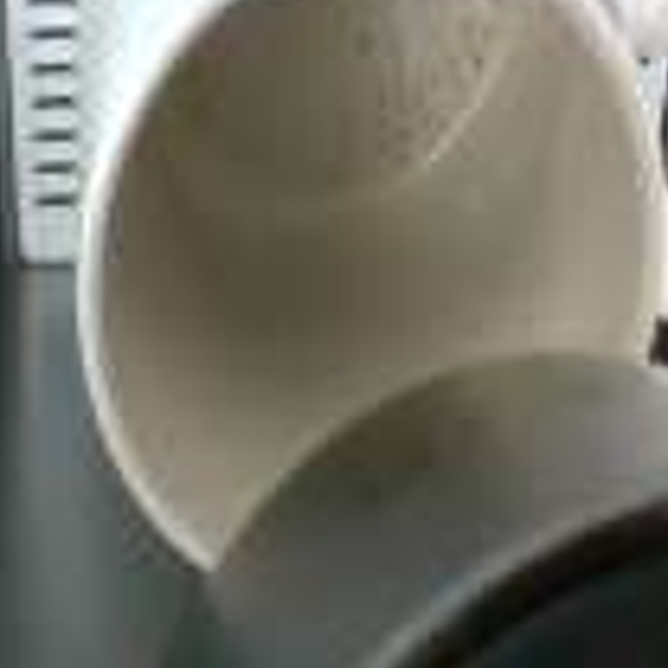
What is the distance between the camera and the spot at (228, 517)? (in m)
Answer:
about 0.280 metres
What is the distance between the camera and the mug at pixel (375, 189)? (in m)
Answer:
about 0.339 metres
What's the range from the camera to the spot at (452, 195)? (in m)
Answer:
about 0.331 metres
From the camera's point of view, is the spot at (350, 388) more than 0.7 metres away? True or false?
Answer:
false
